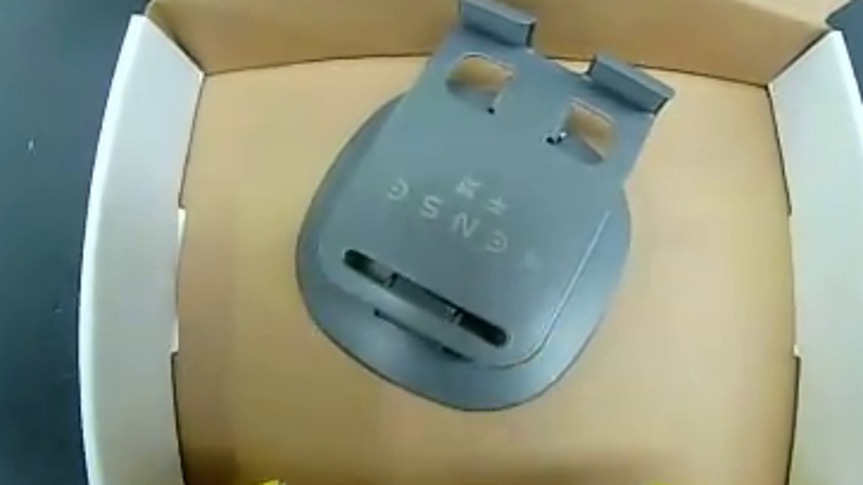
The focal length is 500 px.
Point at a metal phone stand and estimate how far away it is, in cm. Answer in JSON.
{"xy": [457, 246], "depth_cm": 11.0}
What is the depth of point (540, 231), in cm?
11.0
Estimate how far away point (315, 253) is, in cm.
12.1
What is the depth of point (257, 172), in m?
0.13
